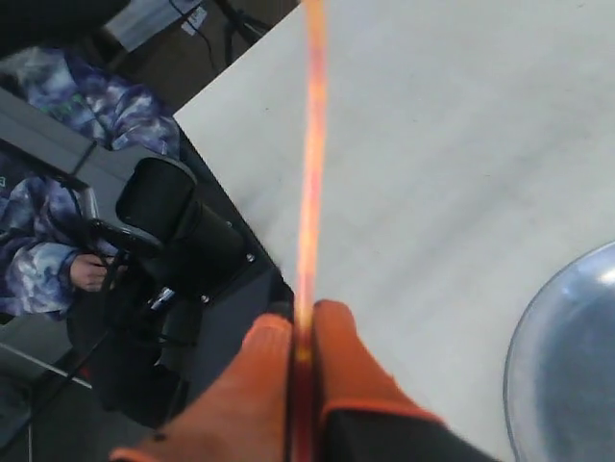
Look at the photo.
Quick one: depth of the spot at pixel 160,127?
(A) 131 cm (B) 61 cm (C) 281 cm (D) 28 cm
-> A
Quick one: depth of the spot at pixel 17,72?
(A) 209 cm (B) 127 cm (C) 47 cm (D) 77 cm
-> B
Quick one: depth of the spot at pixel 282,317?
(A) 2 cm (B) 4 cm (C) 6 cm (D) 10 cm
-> D
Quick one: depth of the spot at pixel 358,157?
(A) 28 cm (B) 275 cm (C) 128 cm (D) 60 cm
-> D
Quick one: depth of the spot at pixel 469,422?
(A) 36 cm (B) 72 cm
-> A
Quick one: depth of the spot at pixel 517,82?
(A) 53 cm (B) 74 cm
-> A
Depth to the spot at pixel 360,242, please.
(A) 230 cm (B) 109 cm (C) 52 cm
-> C
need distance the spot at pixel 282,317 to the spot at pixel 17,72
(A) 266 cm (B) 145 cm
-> B
